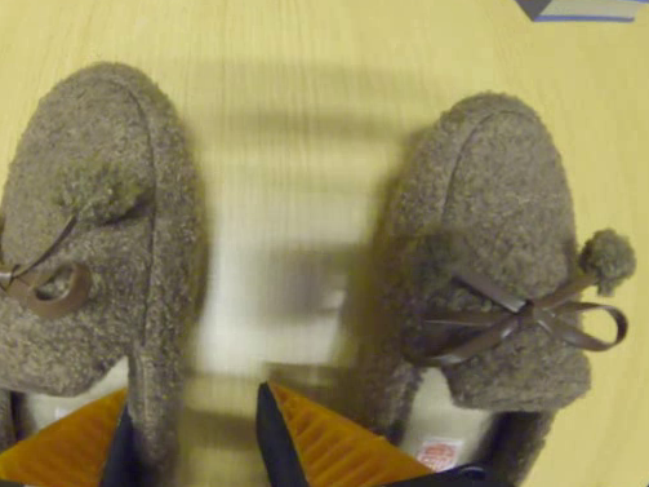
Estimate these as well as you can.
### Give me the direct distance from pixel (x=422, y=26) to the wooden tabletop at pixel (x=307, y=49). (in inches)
3.0

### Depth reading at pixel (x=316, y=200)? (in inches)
7.2

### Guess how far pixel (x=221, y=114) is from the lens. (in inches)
7.3

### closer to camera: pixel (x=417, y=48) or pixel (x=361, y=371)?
pixel (x=361, y=371)

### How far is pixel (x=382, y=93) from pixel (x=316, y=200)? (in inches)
3.0

